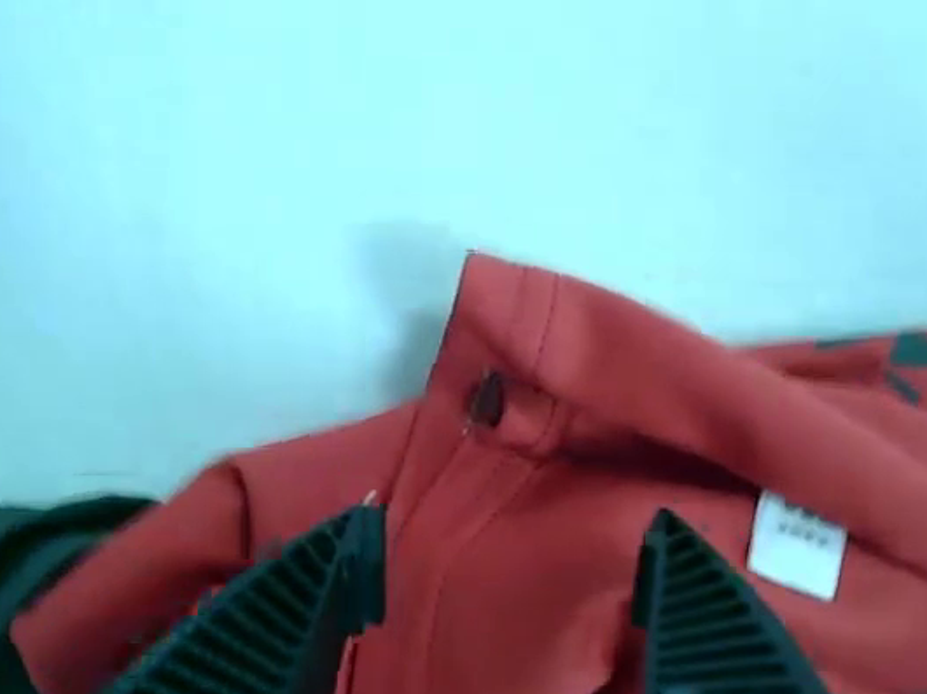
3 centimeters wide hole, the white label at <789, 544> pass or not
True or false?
true
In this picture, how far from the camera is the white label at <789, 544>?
approximately 15.8 centimeters
